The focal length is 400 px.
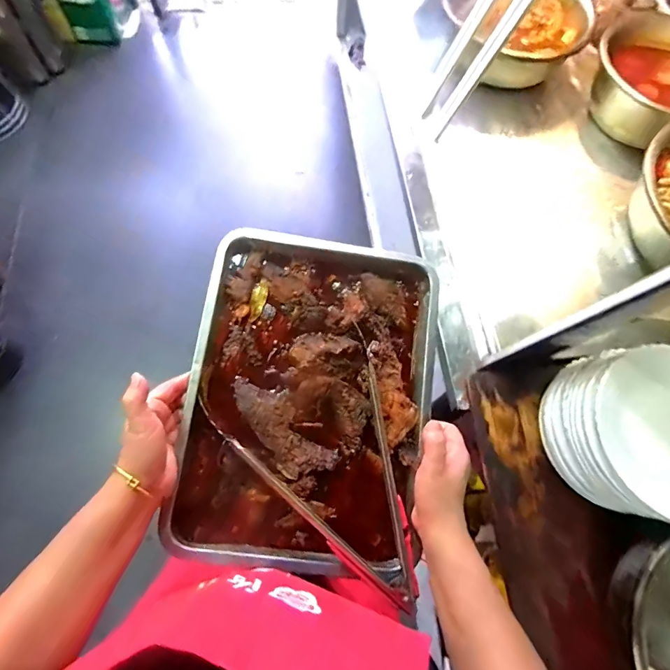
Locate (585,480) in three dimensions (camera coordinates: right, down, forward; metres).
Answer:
(0.335, 0.195, 0.537)

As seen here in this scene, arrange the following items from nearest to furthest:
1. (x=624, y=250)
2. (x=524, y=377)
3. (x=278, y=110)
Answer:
(x=524, y=377), (x=624, y=250), (x=278, y=110)

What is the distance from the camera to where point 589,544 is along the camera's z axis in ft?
1.88

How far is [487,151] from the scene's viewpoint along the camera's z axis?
2.869 feet

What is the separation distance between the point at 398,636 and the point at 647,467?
0.37m

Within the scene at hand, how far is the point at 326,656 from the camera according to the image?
0.30m

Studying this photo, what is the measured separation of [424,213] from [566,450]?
1.636 ft

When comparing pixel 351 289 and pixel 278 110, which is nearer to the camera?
pixel 351 289

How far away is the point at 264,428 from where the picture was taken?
1.535 ft

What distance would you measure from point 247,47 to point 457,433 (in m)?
2.30

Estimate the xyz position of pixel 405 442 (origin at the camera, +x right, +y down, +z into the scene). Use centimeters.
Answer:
(8.5, 12.9, 48.3)

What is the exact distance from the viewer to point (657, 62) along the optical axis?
86.6 cm

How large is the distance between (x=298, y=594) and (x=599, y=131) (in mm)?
1094

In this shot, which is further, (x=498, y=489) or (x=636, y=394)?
(x=498, y=489)

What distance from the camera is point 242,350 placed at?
500 mm

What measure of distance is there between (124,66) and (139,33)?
7.23 inches

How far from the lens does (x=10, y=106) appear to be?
1633 millimetres

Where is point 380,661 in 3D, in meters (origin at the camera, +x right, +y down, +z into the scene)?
(0.035, 0.251, 0.308)

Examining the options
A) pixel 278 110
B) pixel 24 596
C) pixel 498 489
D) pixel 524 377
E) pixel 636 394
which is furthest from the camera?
pixel 278 110

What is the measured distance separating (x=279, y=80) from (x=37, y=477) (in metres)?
2.12

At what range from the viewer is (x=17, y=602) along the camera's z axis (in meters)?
0.33

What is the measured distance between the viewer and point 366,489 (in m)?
0.50

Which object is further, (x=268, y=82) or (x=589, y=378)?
(x=268, y=82)
